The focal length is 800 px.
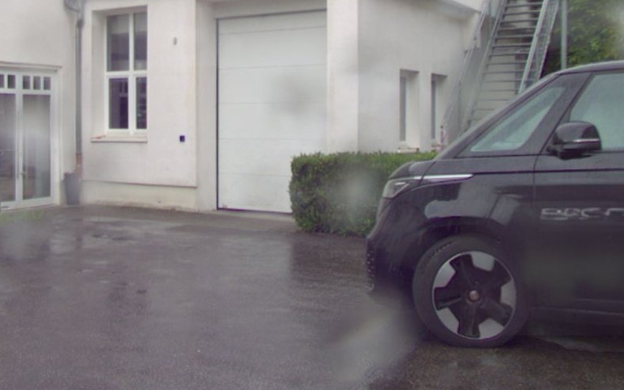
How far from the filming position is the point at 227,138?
1423 centimetres

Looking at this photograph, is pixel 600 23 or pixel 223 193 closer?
pixel 223 193

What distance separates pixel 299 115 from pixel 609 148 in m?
8.51

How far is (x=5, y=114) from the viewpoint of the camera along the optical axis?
1565 centimetres

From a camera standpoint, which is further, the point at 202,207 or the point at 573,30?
the point at 573,30

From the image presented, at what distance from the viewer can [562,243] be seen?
5.46 metres

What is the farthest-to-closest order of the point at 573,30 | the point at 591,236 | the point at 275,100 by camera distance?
the point at 573,30 → the point at 275,100 → the point at 591,236

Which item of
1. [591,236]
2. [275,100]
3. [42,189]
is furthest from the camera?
[42,189]

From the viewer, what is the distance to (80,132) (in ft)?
48.4

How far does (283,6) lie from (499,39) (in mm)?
8213

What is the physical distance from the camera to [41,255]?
1435cm

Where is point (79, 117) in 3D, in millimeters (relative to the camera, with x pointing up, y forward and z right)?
(1397, 14716, -4396)

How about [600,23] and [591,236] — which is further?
[600,23]

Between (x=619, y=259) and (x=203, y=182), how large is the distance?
9.44 metres

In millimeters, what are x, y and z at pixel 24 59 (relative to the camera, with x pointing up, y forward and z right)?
(2308, 13535, -5091)

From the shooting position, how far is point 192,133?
45.0 feet

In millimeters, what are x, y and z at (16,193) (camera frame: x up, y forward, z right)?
(-20, 13717, -5263)

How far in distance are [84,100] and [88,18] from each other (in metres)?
1.51

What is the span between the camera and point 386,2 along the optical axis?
13.3 meters

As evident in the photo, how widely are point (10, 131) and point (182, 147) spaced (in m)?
3.15

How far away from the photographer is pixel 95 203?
14.8m

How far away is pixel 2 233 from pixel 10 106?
658 cm

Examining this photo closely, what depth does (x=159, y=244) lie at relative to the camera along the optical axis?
46.4ft
